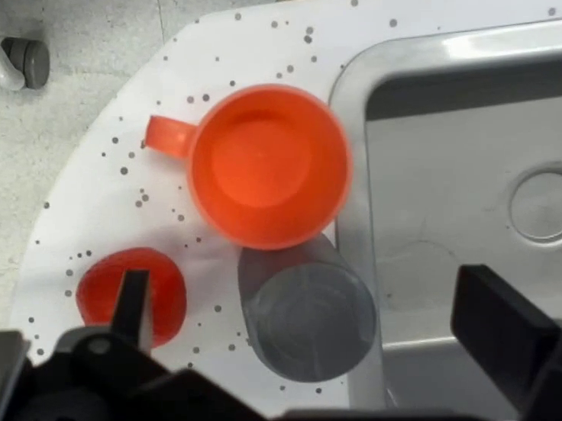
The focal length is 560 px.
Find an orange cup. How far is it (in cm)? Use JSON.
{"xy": [269, 166], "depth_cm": 23.3}
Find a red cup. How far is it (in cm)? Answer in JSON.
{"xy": [98, 295], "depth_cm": 21.9}
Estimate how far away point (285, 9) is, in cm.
22.3
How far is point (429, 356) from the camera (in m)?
0.31
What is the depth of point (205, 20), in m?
0.23
